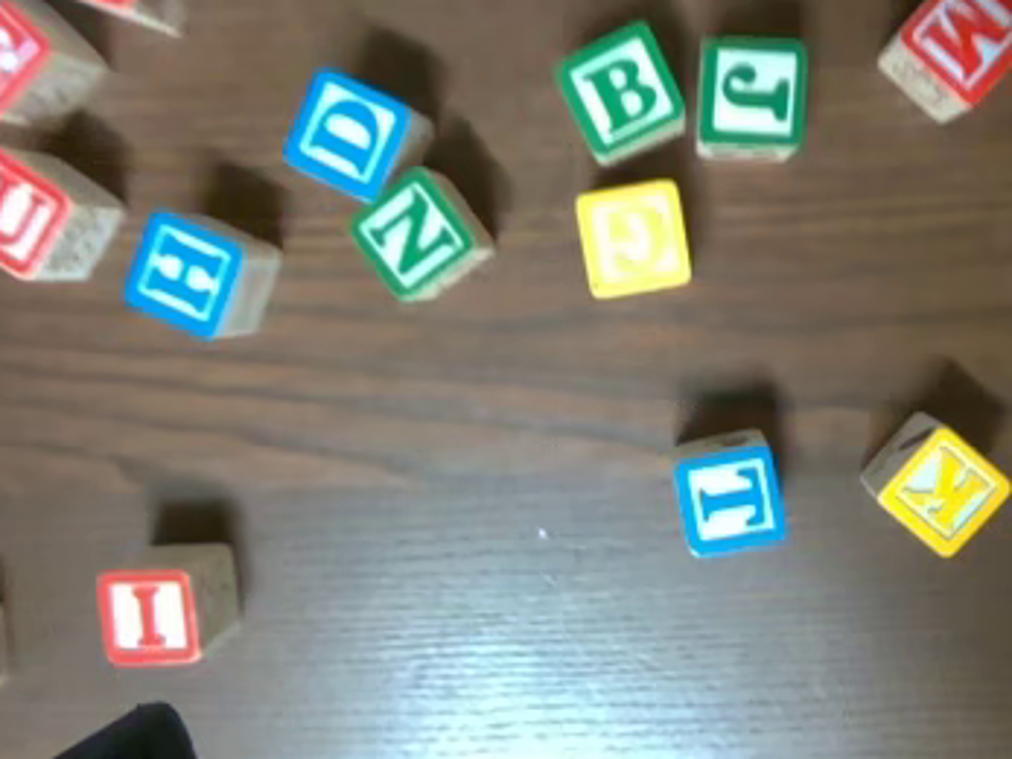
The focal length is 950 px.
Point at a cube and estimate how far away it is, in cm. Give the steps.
Location: (937, 486)
Edges: (901, 524), (969, 444)
Span in pixels = √((969 - 901)² + (524 - 444)²) = 105 px
Actual span ≈ 3.2 cm
Depth = focal length · actual span / span in pixels = 950 · 3.2 / 105 = 29.0 cm
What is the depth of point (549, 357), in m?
0.32
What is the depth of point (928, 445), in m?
0.29
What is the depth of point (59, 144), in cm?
31.0
